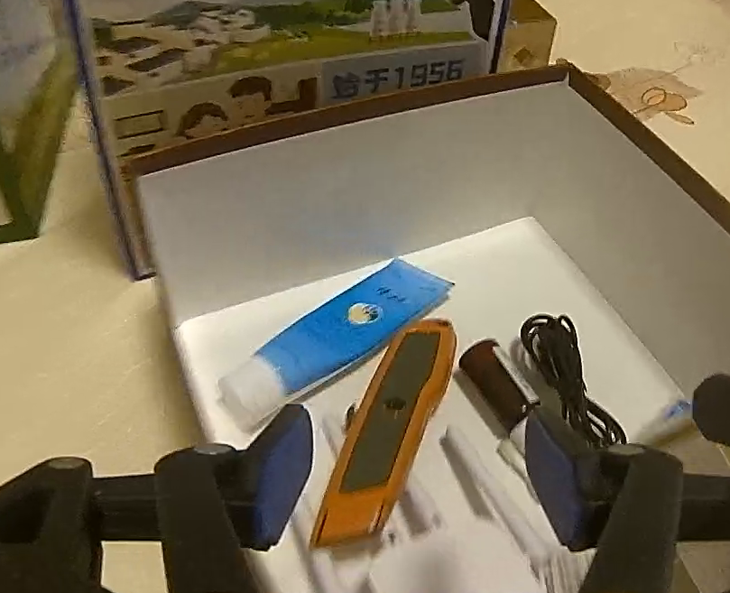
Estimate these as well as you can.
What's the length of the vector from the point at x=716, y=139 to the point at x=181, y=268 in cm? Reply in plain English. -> The real-world distance between the point at x=716, y=139 and the point at x=181, y=268 is approximately 45.6 cm.
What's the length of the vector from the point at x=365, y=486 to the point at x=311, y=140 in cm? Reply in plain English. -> The real-world distance between the point at x=365, y=486 and the point at x=311, y=140 is approximately 16.2 cm.
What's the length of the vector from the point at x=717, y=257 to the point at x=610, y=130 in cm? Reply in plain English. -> The real-world distance between the point at x=717, y=257 and the point at x=610, y=130 is approximately 9.3 cm.
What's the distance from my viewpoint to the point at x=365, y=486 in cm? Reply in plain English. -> The point at x=365, y=486 appears at a camera distance of 27.0 cm.
